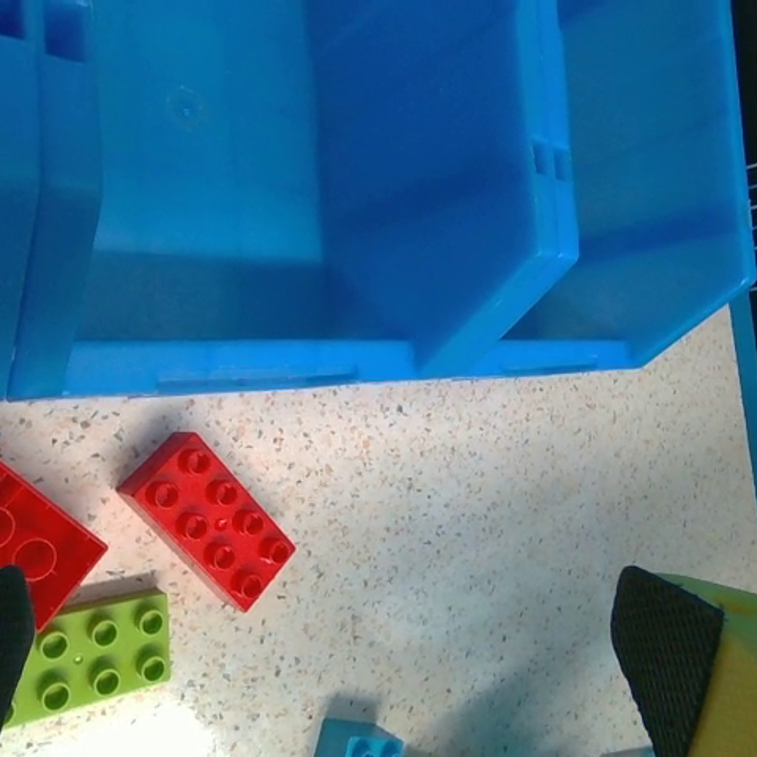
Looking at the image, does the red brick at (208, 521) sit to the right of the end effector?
nope
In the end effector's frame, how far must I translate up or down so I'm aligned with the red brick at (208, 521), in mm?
73 millimetres down
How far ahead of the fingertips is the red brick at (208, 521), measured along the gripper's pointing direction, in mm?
105 millimetres
